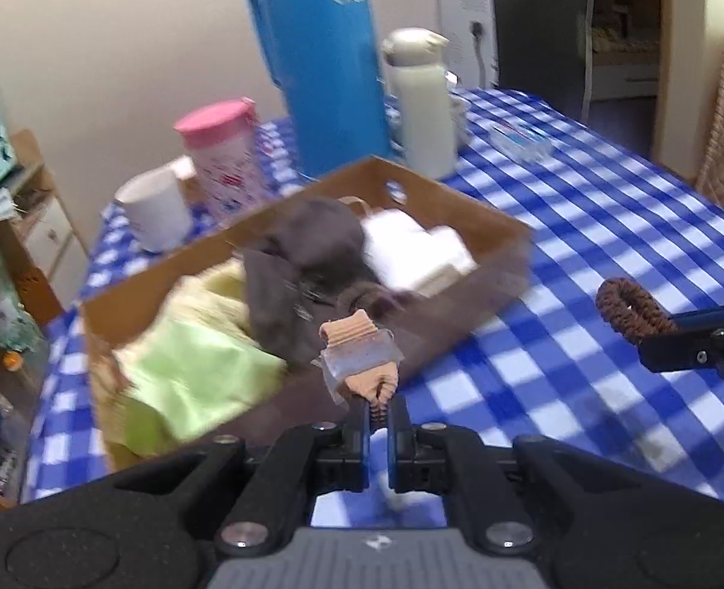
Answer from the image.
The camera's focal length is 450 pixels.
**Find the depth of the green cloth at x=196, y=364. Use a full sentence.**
Seen from the camera, the green cloth at x=196, y=364 lies at a depth of 28.2 cm.

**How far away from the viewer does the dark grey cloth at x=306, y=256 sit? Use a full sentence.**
The distance between the camera and the dark grey cloth at x=306, y=256 comes out to 32.8 cm.

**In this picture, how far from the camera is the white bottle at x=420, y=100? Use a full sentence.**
Measured from the camera, the white bottle at x=420, y=100 is 48.4 cm away.

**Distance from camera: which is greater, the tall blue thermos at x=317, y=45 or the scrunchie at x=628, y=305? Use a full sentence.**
Between the tall blue thermos at x=317, y=45 and the scrunchie at x=628, y=305, the object deeper in the scene is the tall blue thermos.

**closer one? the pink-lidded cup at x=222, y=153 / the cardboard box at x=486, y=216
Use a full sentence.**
Of the cardboard box at x=486, y=216 and the pink-lidded cup at x=222, y=153, the one nearer the lens is the cardboard box.

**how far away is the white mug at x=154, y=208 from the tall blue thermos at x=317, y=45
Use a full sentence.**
The direct distance between the tall blue thermos at x=317, y=45 and the white mug at x=154, y=208 works out to 26.4 cm.

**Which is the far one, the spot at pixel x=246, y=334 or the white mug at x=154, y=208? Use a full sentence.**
Between the spot at pixel x=246, y=334 and the white mug at x=154, y=208, the greater distance from the camera belongs to the white mug at x=154, y=208.

